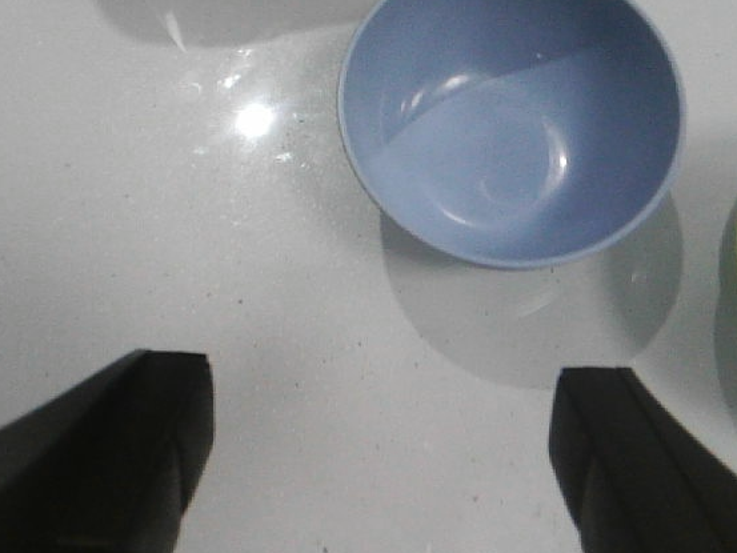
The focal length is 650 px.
Figure out whether point (584, 369) or point (485, 283) is nearer the camera.
point (584, 369)

Give me the range from the camera to point (191, 295).
about 29 cm

Tell me the distance from the viewpoint to point (191, 345).
about 29 cm

Distance of point (399, 317) from camera < 60 cm?
yes

How much distance separates the camera from point (249, 43)?
about 32 cm

Say how far point (485, 283) is from point (191, 295).
about 13 cm

Camera-to-point (267, 44) range?
about 32 cm

